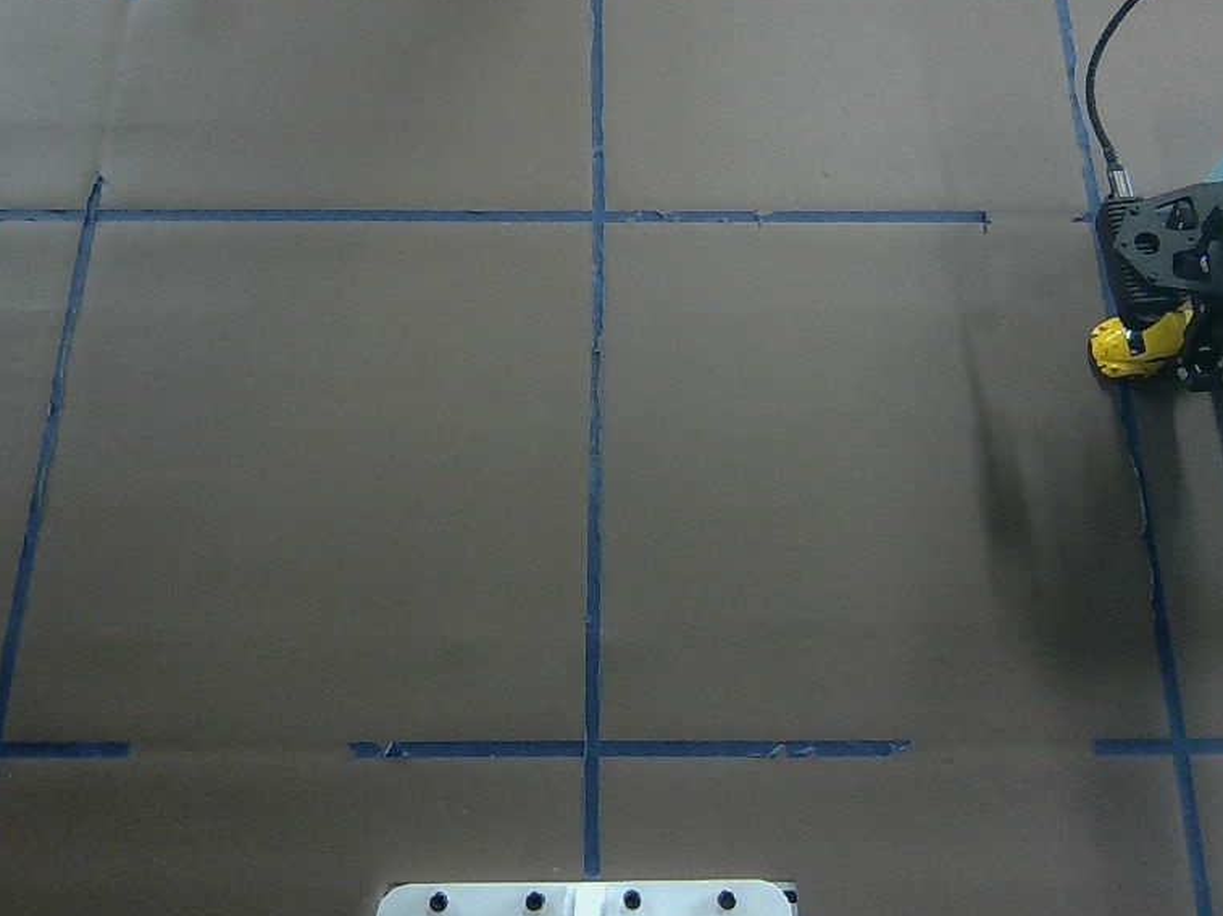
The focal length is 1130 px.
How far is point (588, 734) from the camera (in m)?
0.759
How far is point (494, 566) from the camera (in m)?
0.799
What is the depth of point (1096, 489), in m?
0.822
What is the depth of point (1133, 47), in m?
0.961
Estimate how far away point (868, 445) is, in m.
0.831
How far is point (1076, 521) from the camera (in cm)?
81.7
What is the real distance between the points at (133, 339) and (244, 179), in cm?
15.4
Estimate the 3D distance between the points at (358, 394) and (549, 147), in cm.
25.5
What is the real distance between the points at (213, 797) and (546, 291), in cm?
42.1
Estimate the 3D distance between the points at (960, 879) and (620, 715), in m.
0.243
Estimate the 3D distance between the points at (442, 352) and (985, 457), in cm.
41.1
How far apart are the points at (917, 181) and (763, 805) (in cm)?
48.8
